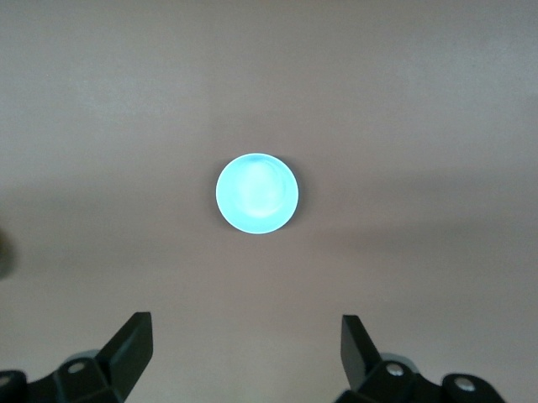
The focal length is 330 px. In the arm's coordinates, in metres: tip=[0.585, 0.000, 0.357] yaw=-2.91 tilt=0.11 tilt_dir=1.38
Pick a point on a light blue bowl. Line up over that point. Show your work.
Light blue bowl: at (256, 185)
Where the gripper would land: (271, 192)
Error right in the image ≈ -0.024 m
Error up in the image ≈ 0.013 m
Image right, in the arm's axes = (cos(yaw), sin(yaw)) = (cos(-2.91), sin(-2.91)) = (-0.973, -0.230)
Image up, in the arm's axes = (-sin(yaw), cos(yaw)) = (0.230, -0.973)
Move = error right × image right + error up × image up = -0.024 × (-0.973, -0.230) + 0.013 × (0.230, -0.973) = (0.026, -0.007) m
Target = tip + move = (0.585, 0.000) + (0.026, -0.007) = (0.611, -0.007) m
Length of the move = √(0.026² + (-0.007)²) = 0.027 m
Lined up before moving (within 0.02 m)? 0.027 ≥ 0.02, so no
